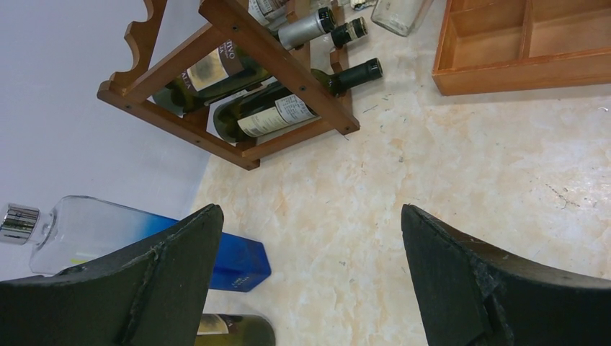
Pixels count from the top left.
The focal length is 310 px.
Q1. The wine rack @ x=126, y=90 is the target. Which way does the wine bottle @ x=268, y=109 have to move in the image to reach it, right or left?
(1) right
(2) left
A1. (2) left

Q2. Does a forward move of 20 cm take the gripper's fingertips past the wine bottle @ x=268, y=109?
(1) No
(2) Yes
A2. (1) No

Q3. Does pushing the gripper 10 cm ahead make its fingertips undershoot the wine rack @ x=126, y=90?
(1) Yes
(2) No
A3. (1) Yes

